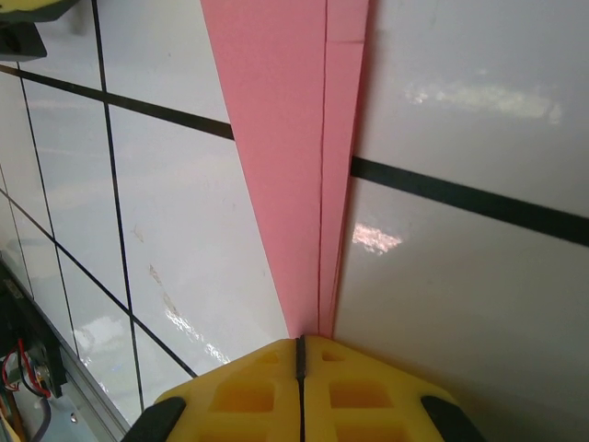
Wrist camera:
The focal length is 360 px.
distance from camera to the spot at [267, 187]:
88 mm
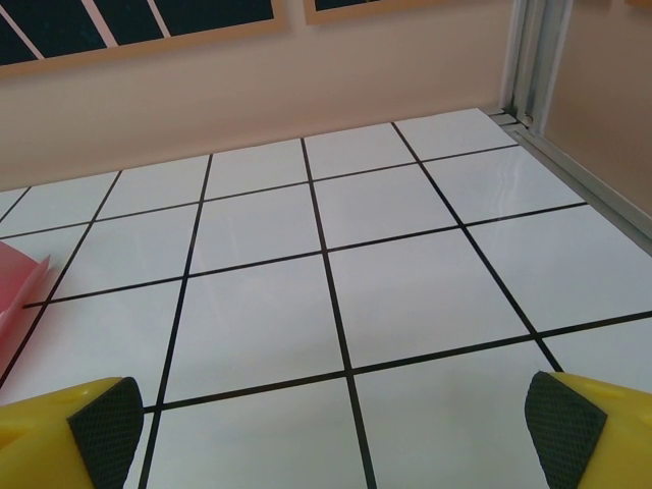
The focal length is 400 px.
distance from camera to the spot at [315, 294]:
256 mm
